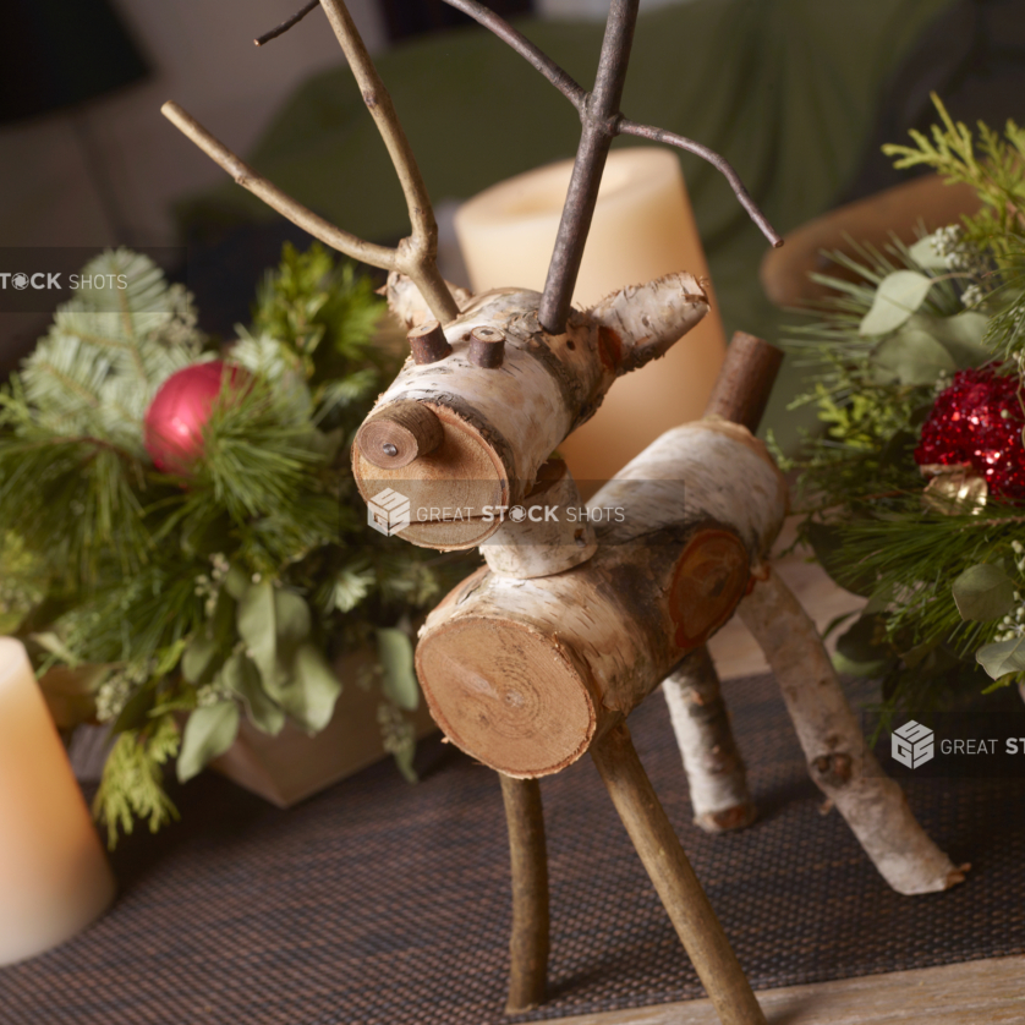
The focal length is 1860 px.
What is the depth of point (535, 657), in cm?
75.6
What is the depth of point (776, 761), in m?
1.016
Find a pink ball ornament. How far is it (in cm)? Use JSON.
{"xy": [186, 412], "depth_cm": 99.7}
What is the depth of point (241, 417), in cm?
98.4
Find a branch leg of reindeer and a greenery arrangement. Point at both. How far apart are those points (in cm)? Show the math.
Branch leg of reindeer: pixel (842, 744), depth ~ 87.7 cm
Greenery arrangement: pixel (196, 529), depth ~ 100.5 cm
Gap across the image ~ 34.3 cm
Depth gap = 100.5 - 87.7 = 12.8 cm
Total distance = sqrt(gap across the image**2 + depth gap**2) = sqrt(34.3**2 + 12.8**2) = 36.6 cm
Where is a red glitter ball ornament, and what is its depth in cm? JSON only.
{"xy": [1001, 432], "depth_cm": 82.5}
